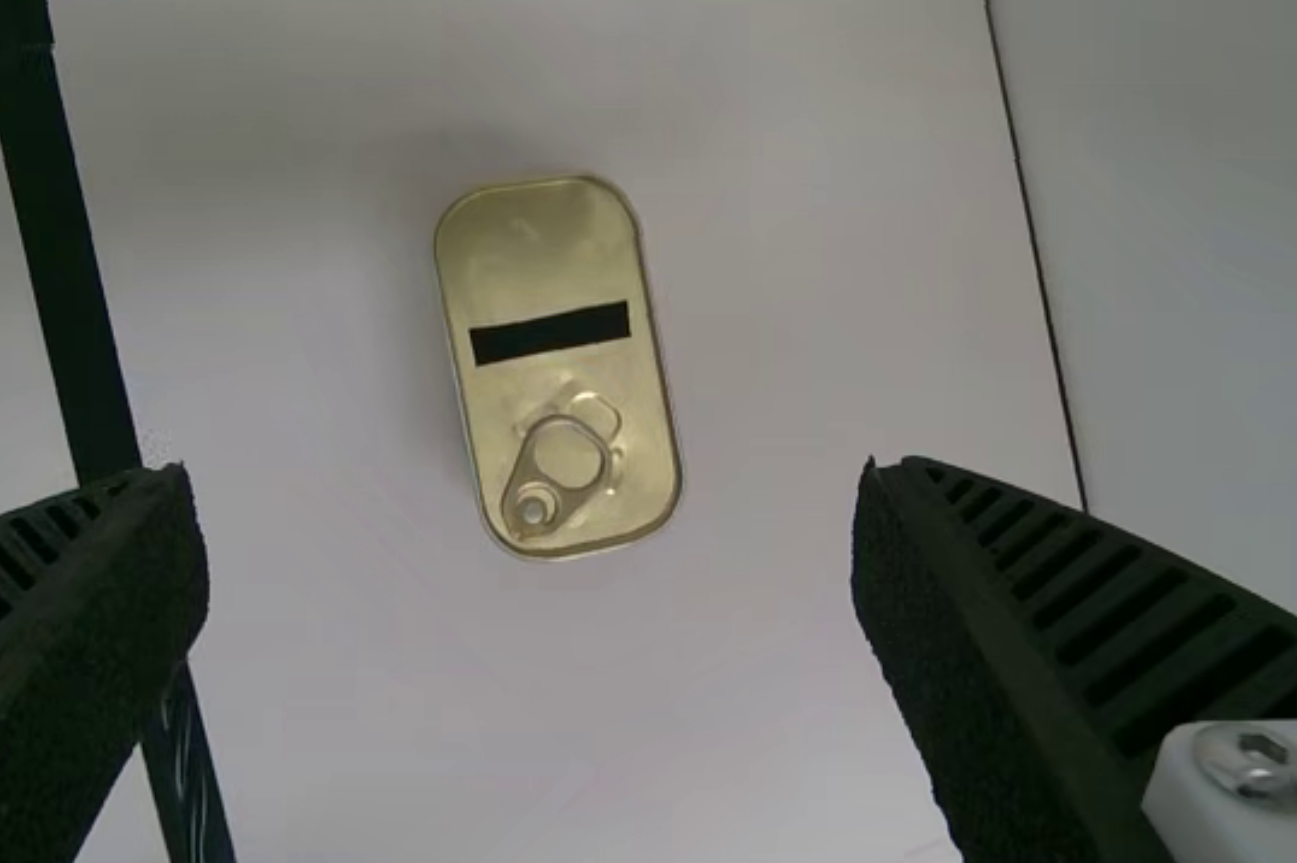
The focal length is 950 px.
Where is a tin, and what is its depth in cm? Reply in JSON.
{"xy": [548, 261], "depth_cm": 25.2}
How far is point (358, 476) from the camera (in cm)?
28.7
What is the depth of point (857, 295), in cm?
31.9
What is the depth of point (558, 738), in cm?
29.7
